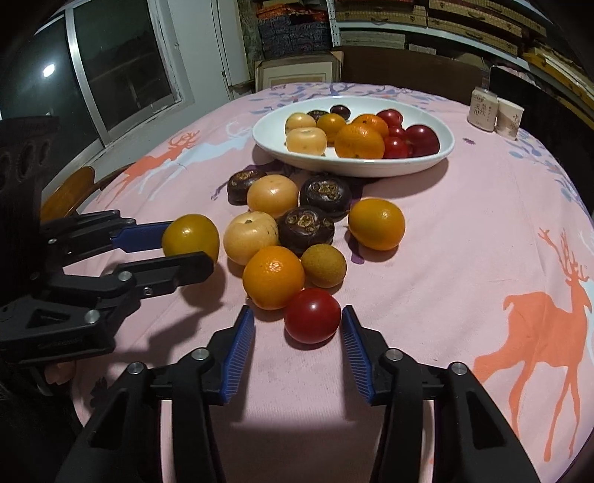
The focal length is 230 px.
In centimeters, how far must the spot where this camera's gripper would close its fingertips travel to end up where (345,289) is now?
3.4

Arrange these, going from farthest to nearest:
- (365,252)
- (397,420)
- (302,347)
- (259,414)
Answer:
(365,252) → (302,347) → (259,414) → (397,420)

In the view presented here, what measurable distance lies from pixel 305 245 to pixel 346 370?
83 mm

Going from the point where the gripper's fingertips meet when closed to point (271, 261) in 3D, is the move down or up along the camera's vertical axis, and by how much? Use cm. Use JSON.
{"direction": "up", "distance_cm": 3.2}

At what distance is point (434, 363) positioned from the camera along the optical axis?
0.332 feet

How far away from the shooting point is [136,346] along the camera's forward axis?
12.7 cm

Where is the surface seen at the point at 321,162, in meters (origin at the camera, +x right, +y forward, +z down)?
(0.019, 0.182, -0.077)

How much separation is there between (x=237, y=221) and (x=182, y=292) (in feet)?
0.224

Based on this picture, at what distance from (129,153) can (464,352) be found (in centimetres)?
146.4

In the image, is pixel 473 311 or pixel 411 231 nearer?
pixel 473 311

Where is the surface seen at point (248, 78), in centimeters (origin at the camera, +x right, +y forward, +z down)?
(-37.6, 130.6, -129.6)

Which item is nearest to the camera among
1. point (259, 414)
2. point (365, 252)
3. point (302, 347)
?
point (259, 414)

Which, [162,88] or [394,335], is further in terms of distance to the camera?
[162,88]

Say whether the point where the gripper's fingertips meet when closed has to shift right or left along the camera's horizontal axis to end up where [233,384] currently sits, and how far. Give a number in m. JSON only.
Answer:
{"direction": "left", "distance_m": 0.025}

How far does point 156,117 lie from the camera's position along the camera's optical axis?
38.24 inches

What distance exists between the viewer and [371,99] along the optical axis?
31.2 centimetres

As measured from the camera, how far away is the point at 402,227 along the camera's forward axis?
5.53 inches

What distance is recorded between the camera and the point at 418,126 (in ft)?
0.619

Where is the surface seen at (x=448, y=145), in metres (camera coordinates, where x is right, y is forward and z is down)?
(0.163, 0.190, -0.117)

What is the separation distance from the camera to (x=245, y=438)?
8.9 centimetres

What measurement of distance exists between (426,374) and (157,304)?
0.585 feet

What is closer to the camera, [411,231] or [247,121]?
[411,231]

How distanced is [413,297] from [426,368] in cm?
6.5

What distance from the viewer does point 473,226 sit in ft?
0.516

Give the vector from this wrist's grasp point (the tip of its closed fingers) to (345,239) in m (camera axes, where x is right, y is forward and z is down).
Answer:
(0.033, 0.041, -0.047)

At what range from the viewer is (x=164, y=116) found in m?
1.000

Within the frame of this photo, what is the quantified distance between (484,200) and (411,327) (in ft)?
0.567
